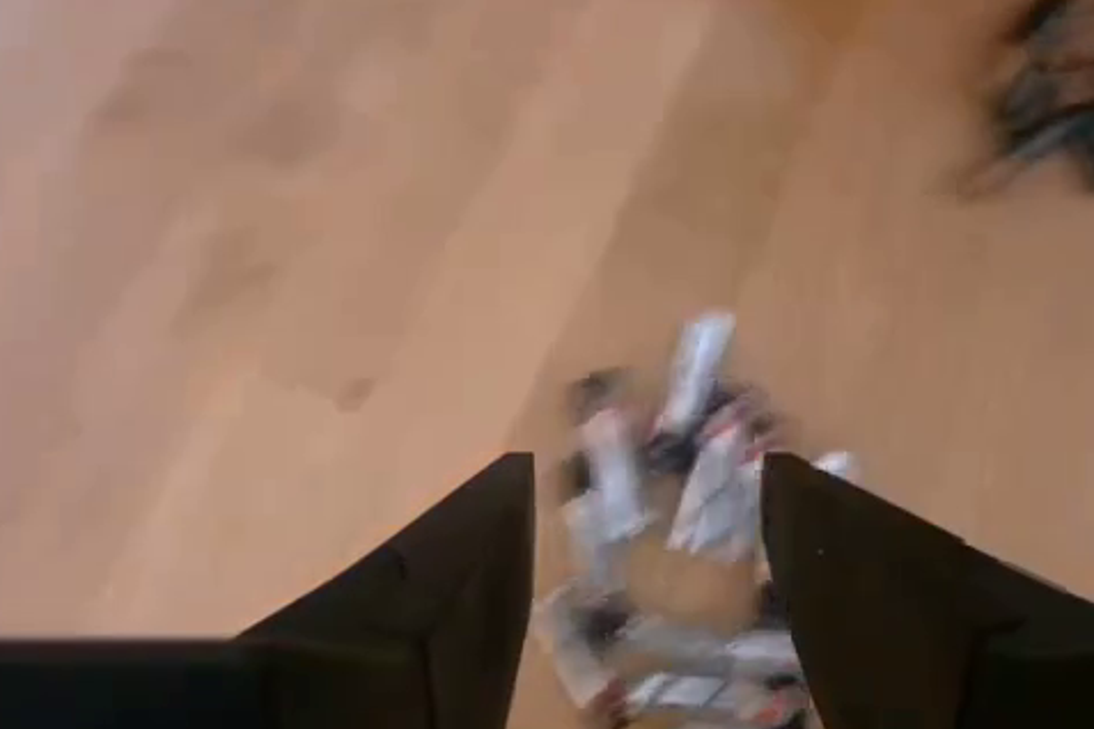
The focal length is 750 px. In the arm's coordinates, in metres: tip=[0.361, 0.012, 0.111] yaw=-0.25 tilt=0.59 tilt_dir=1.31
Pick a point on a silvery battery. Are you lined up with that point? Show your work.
Silvery battery: pixel (689, 695)
Where the gripper would land: (628, 515)
Gap right in the image ≈ 0.017 m
Gap up in the image ≈ -0.049 m
Image right, in the arm's axes = (cos(yaw), sin(yaw)) = (cos(-0.25), sin(-0.25)) = (0.969, -0.247)
Image up, in the arm's axes = (-sin(yaw), cos(yaw)) = (0.247, 0.969)
Move = gap right * image right + gap up * image up = 0.017 * (0.969, -0.247) + (-0.049) * (0.247, 0.969) = (0.004, -0.052) m
New position = tip + move = (0.361, 0.012) + (0.004, -0.052) = (0.365, -0.040) m
Distance to move = sqrt(0.004^2 + (-0.052)^2) = 0.052 m
Lined up (within 0.02 m)? 0.052 >= 0.02, so no
